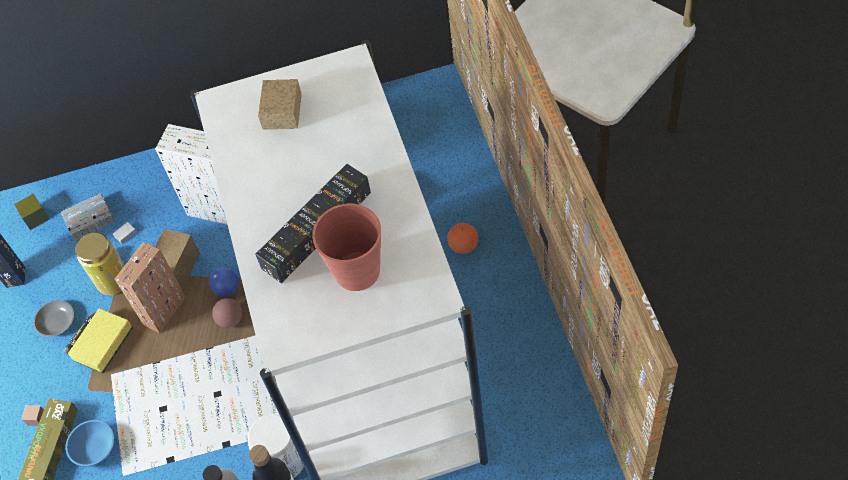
Tell me how far into the scene the box seen at [303, 222] sits, measured from the camera. (in meters) -> 1.58 m
Next: the spot at pixel [474, 437] or the block seen at [124, 233], which is closer to the camera? -> the spot at pixel [474, 437]
Could you work out the distance between the block seen at [124, 233] and the box seen at [303, 222], in meters? -> 0.86 m
If you measured straight from the spot at pixel [264, 414] to the spot at pixel [474, 437] with a ruler, what would you get, in meters? -> 0.39 m
Figure out whether the spot at pixel [225, 278] or the spot at pixel [646, 219] is nearer the camera. -> the spot at pixel [225, 278]
